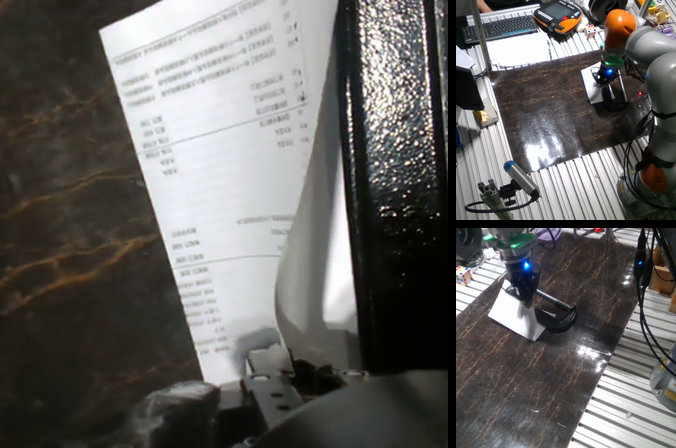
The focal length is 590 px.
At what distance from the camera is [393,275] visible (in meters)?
0.27

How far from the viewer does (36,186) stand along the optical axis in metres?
0.31

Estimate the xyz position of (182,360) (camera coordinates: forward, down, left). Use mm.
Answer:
(310, 72, 22)

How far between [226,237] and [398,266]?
0.267 feet

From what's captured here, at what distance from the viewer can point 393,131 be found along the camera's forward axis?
26.8 cm

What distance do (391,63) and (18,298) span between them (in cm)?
22.4

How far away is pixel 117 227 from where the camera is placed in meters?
0.31

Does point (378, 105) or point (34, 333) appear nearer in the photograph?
point (378, 105)

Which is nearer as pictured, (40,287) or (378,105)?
(378,105)

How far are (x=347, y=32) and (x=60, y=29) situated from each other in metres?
0.14

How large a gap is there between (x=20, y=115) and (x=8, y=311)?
10.8 centimetres

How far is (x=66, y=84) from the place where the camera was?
304mm

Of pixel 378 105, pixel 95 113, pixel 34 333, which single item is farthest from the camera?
pixel 34 333

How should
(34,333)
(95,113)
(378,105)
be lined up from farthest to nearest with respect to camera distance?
(34,333) > (95,113) > (378,105)

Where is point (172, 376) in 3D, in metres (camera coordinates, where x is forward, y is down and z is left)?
(0.312, 0.081, 0.027)

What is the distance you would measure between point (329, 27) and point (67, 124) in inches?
5.43

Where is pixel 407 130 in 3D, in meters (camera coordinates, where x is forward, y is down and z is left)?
(0.267, -0.041, -0.080)

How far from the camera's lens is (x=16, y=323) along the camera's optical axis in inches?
12.77

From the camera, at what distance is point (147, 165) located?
299mm

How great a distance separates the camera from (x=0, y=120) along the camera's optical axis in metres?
0.31

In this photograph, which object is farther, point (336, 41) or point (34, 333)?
point (34, 333)

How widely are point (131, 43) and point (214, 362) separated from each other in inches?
6.53

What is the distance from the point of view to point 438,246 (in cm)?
26.9
